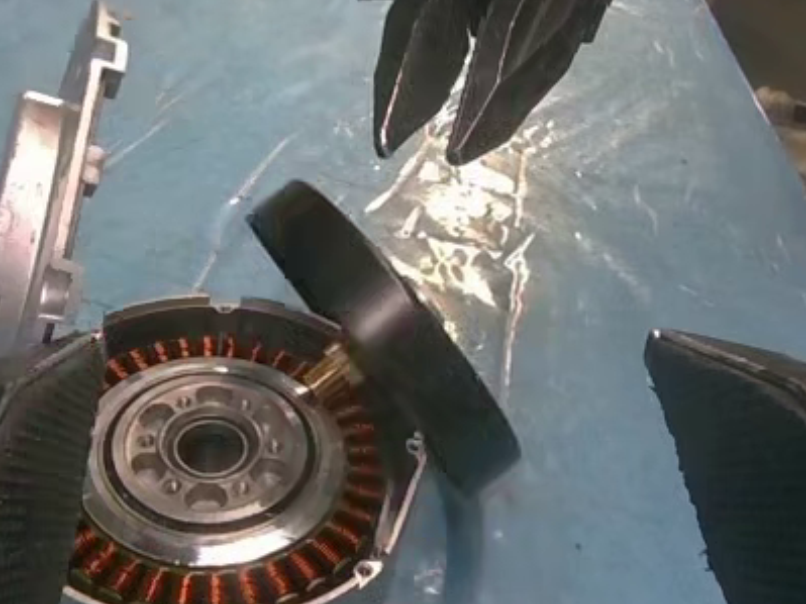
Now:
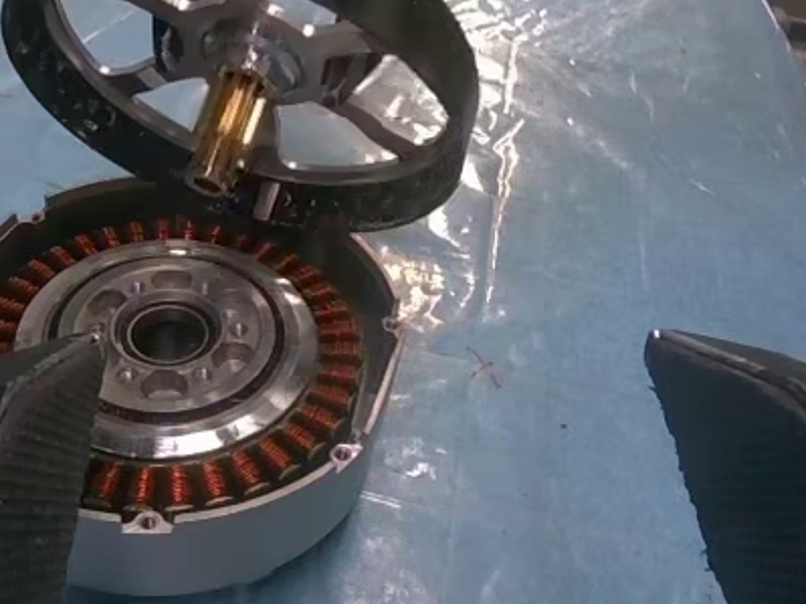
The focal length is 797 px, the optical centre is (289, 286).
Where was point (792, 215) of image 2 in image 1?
[792, 329]
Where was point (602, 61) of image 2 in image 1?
[608, 173]
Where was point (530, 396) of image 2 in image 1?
[544, 514]
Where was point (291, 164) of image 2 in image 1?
moved
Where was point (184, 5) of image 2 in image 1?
moved
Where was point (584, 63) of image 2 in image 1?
[590, 175]
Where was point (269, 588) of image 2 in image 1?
out of view
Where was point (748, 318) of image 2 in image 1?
hidden
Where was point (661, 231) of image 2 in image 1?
hidden
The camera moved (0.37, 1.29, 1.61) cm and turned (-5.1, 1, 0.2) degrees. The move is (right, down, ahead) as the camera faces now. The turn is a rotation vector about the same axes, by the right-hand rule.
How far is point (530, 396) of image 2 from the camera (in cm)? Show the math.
Same point in image 1: (544, 514)
Lens distortion: small
With the camera's turn undone = (544, 514) rotated by (5.1, -1, -0.2) degrees = (524, 437)
Parallax in y = 437 − 396 = 41 px
Pixels from centre = 437 − 286 = 151 px
Depth = (focal length × move down − pixels from centre × move ahead) ÷ parallax = (797 × 1.29 − 151 × 1.61) ÷ 41 = (1028.13 − 243.11) ÷ 41 = 785.02 ÷ 41 = 19.1 cm
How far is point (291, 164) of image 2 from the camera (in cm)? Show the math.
Same point in image 1: it moved, so can't triangulate
Depth by eye ≈ 17.2 cm
